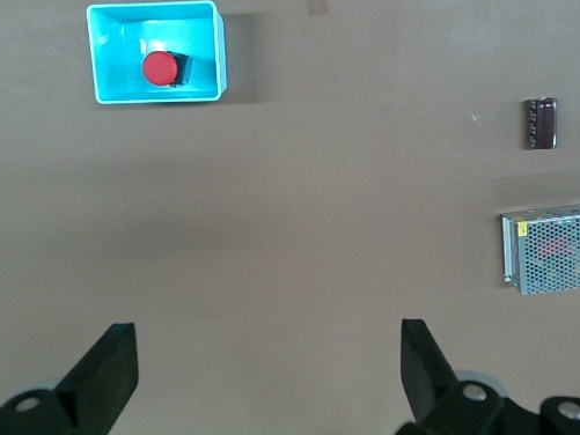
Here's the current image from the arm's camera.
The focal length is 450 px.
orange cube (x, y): not in the image
